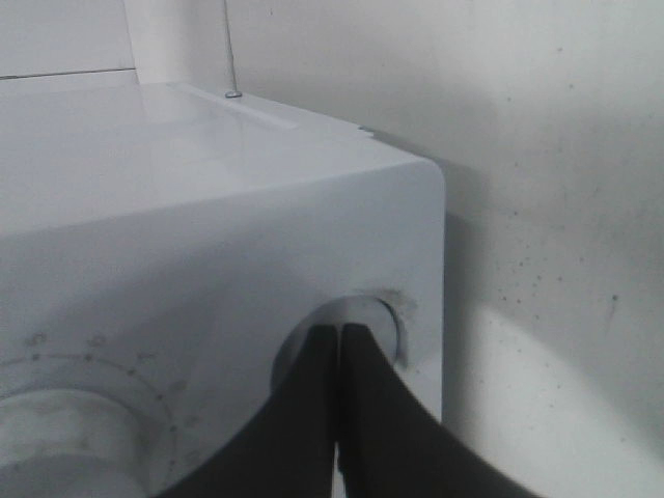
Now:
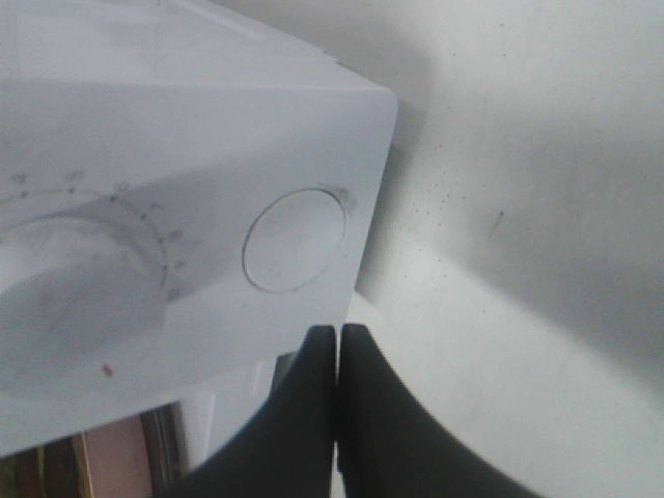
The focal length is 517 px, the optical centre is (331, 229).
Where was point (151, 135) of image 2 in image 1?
[120, 277]
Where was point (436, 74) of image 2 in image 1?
[492, 127]
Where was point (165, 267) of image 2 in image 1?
[174, 424]
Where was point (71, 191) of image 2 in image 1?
[35, 358]
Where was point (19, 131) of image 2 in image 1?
out of view
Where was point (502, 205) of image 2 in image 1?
[615, 286]
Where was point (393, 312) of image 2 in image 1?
[504, 433]
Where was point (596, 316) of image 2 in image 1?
out of view
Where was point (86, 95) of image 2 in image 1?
[29, 249]
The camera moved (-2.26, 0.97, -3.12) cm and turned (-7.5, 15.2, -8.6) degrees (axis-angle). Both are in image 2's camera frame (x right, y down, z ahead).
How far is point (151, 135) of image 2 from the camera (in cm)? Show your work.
In image 1: (120, 277)
Lens distortion: small
Without the rotation = (120, 277) rotated by (7.5, -15.2, 8.6) degrees = (-65, 162)
Disparity in x = -65 − 151 = -216 px
Pixels from centre = -65 − 331 = -396 px
Depth = (focal length × move right − pixels from centre × move ahead) ÷ disparity = (517 × (-2.26) − (-396) × (-3.12)) ÷ (-216) = (-1168.42 − 1235.52) ÷ (-216) = -2403.94 ÷ (-216) = 11.1 cm
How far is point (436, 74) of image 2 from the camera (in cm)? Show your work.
In image 1: (492, 127)
Lens distortion: small
Without the rotation = (492, 127) rotated by (7.5, -15.2, 8.6) degrees = (371, 76)
Disparity in x = 371 − 436 = -65 px
Pixels from centre = 371 − 331 = 40 px
Depth = (focal length × move right − pixels from centre × move ahead) ÷ disparity = (517 × (-2.26) − 40 × (-3.12)) ÷ (-65) = (-1168.42 − (-124.8)) ÷ (-65) = -1043.62 ÷ (-65) = 16.1 cm
